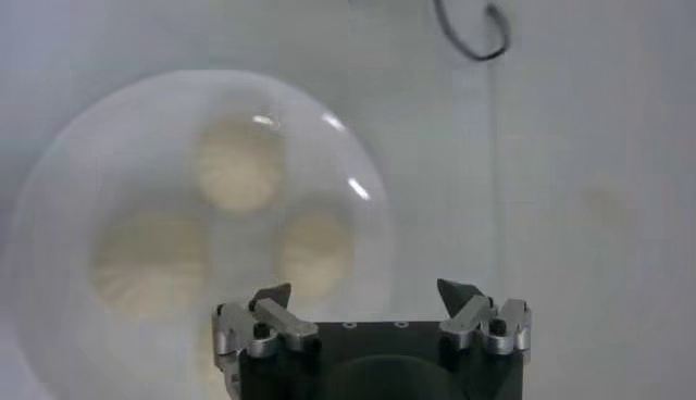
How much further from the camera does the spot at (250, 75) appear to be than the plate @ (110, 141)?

approx. 5.4 cm

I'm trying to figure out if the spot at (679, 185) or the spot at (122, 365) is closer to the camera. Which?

the spot at (122, 365)

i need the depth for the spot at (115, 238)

approx. 27.4 cm

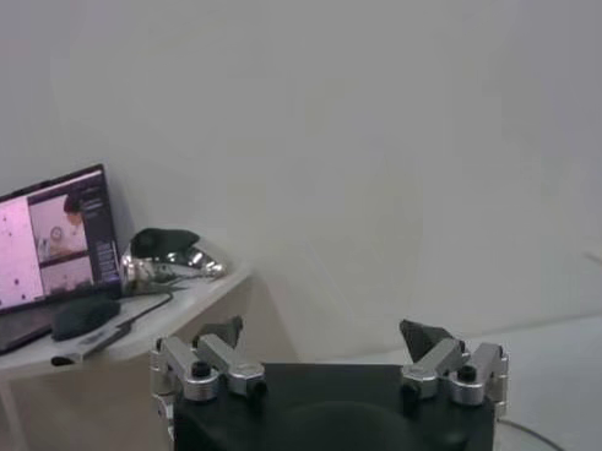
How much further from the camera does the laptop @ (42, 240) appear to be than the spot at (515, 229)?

approx. 21.9 cm

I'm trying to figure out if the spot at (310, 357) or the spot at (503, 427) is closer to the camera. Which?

the spot at (503, 427)

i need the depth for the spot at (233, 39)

approx. 74.1 cm

